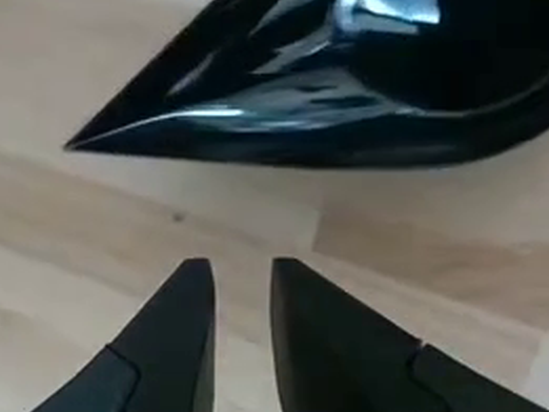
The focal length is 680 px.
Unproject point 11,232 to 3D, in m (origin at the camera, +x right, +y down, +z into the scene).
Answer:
(-0.067, 0.007, 0.168)

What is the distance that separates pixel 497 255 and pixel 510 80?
36 mm

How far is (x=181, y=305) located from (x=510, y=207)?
2.86 inches

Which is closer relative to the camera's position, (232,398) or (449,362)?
(449,362)

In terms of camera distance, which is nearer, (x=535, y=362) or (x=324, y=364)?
(x=324, y=364)

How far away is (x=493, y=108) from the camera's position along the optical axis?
116mm

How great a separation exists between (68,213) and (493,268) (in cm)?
9.4

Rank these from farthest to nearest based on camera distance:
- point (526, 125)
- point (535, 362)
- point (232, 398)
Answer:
point (232, 398) → point (535, 362) → point (526, 125)

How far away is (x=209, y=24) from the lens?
0.118 m

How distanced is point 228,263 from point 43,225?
4.9cm

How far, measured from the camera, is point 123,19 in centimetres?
14.1

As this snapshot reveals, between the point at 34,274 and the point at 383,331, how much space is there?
11.5 centimetres

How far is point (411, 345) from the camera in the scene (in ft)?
0.258

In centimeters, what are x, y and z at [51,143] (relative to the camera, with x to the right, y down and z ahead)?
(-5.2, -1.5, 15.6)

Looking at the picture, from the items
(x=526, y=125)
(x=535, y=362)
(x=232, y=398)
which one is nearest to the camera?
(x=526, y=125)

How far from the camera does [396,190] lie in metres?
0.137

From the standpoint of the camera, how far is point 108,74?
0.146 meters

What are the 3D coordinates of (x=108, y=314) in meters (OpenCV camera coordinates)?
(-0.041, 0.027, 0.167)

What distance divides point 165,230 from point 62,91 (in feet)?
0.129

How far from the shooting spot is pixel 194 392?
0.219 ft

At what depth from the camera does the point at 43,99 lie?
0.152m

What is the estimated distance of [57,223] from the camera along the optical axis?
6.40 inches
